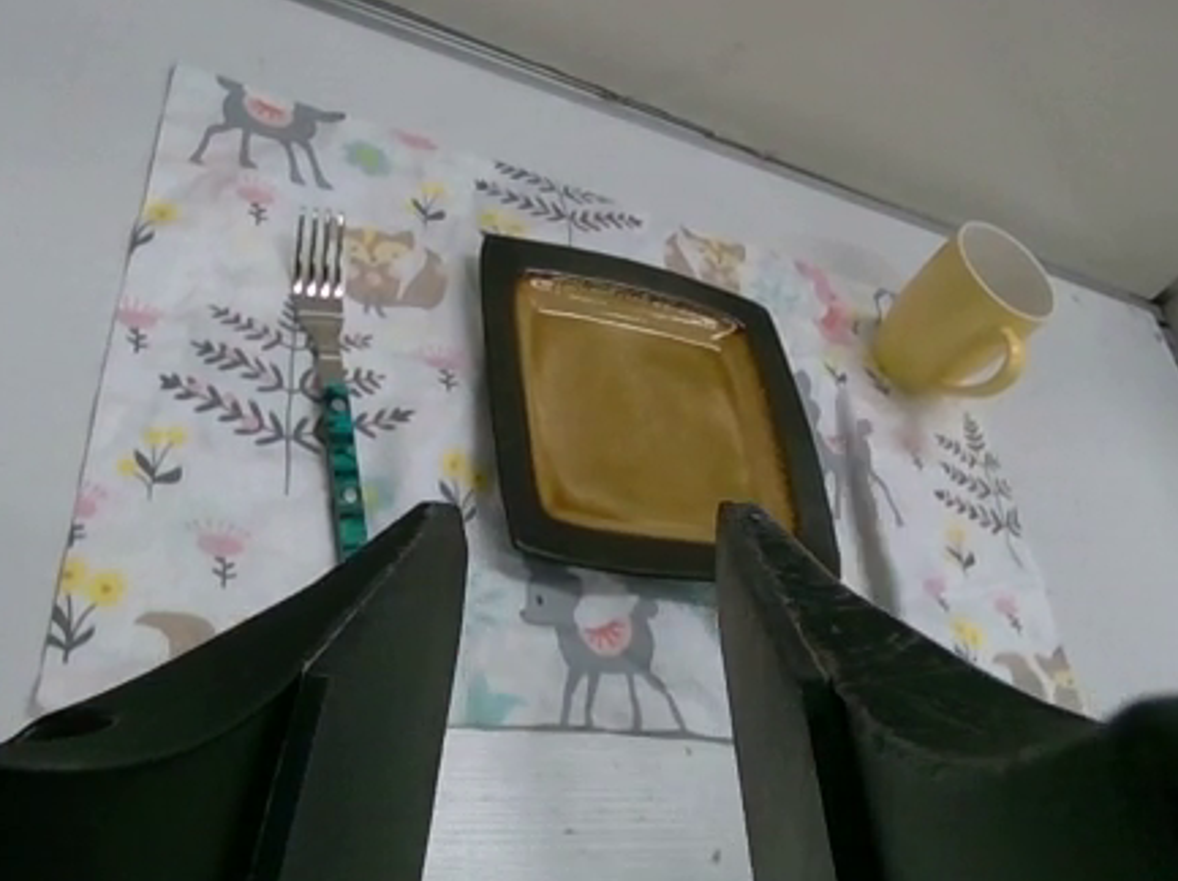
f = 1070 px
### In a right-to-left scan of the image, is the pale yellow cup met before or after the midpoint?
Before

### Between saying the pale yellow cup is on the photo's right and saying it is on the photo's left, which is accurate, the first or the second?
The first

